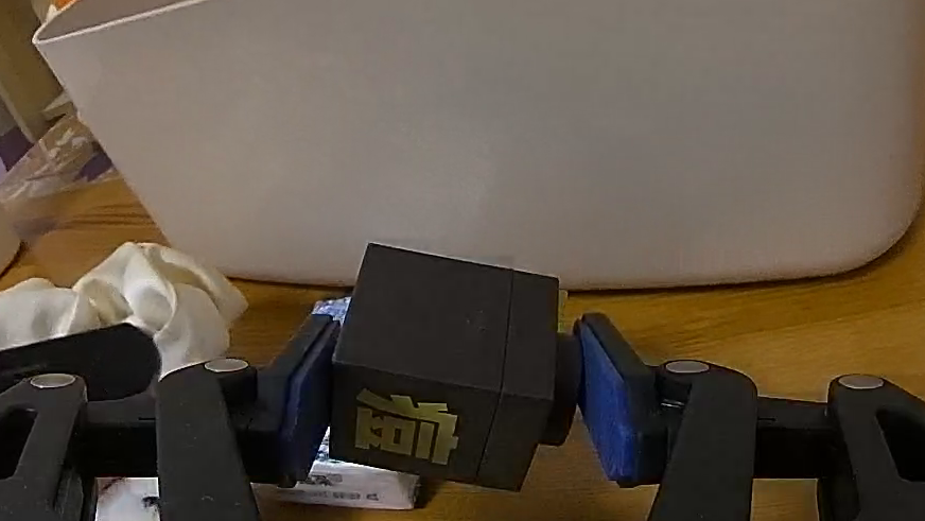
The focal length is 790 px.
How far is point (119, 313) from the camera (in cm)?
20.4
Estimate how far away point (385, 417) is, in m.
0.123
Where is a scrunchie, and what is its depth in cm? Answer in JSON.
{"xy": [136, 304], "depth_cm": 20.6}
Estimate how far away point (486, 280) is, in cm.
13.9
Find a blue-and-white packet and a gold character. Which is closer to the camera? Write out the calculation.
Blue-and-white packet: pixel (359, 484), depth ≈ 19.2 cm
Gold character: pixel (432, 435), depth ≈ 12.4 cm
Compare the depths: 12.4 < 19.2
Closer: gold character
